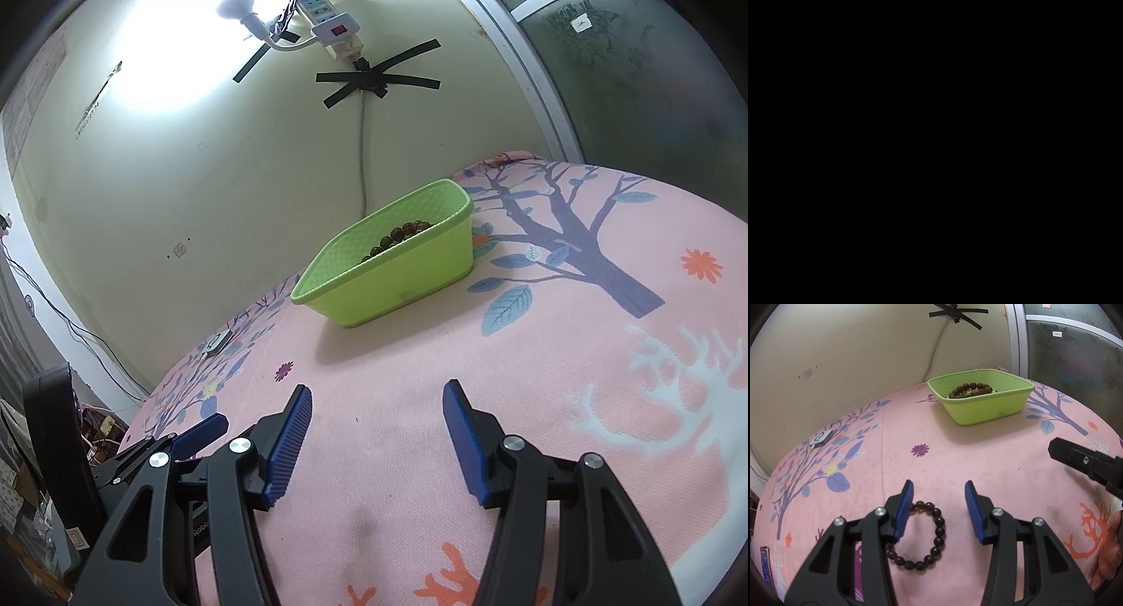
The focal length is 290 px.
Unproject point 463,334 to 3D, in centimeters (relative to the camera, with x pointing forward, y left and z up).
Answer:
(17.1, -5.5, -1.1)

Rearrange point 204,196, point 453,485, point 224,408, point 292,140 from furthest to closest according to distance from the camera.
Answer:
point 204,196, point 292,140, point 224,408, point 453,485

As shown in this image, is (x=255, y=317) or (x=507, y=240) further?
(x=255, y=317)

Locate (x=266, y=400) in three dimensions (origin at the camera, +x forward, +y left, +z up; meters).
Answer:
(0.243, 0.100, -0.077)

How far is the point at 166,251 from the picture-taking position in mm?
494

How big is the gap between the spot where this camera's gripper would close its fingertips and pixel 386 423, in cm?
3.4

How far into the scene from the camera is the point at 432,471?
4.58 inches

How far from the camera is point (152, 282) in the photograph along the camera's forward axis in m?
0.531

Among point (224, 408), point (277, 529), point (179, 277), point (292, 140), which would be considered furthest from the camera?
point (179, 277)

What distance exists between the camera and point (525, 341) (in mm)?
140

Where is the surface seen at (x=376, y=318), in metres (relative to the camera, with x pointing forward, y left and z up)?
(0.246, 0.000, -0.001)

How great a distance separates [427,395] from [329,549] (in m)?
0.099

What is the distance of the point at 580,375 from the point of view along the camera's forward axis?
10.6cm

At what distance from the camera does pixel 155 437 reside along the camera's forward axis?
0.355 m

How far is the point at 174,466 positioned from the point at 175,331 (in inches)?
28.11

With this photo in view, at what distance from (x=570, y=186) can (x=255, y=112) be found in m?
0.490

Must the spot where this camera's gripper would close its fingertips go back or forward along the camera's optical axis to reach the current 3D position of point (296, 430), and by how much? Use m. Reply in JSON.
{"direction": "back", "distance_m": 0.030}

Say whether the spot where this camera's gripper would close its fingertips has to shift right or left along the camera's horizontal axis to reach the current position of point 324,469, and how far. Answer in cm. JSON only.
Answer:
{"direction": "left", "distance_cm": 3.2}

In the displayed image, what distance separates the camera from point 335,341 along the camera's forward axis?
25.8cm

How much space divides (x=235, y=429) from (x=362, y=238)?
26.5 cm

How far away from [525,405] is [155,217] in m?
0.684

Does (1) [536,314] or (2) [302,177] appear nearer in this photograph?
(1) [536,314]

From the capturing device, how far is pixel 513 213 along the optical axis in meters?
0.253

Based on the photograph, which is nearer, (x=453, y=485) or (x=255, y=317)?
(x=453, y=485)

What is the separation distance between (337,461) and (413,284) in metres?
0.138

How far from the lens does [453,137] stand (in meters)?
0.413

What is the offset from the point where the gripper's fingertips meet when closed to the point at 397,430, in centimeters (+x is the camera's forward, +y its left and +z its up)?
(1.6, -1.1, -2.5)
